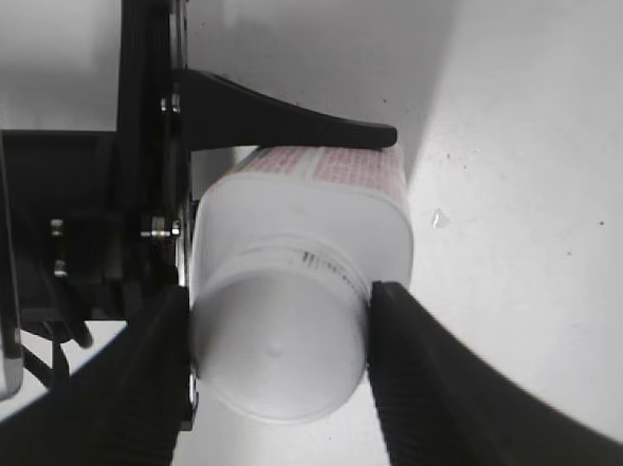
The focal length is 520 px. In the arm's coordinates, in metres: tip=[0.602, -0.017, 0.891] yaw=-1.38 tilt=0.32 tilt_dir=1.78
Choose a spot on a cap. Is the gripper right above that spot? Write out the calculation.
Cap: pixel (276, 345)
Where the gripper would land: (282, 322)
Offset right in the image ~ 0.003 m
Offset up in the image ~ 0.005 m, after correcting for the viewing angle (in raw pixels, the point is below the landing spot)
Image right, in the arm's axes = (cos(yaw), sin(yaw)) = (cos(-1.38), sin(-1.38)) = (0.190, -0.982)
Image up, in the arm's axes = (-sin(yaw), cos(yaw)) = (0.982, 0.190)
Move = offset right * image right + offset up * image up = 0.003 * (0.190, -0.982) + 0.005 * (0.982, 0.190) = (0.005, -0.002) m
Goal = tip + move = (0.602, -0.017) + (0.005, -0.002) = (0.607, -0.019) m
Distance to move = sqrt(0.005**2 + (-0.002)**2) = 0.005 m
Lined up (within 0.02 m)? 0.005 < 0.02, so yes
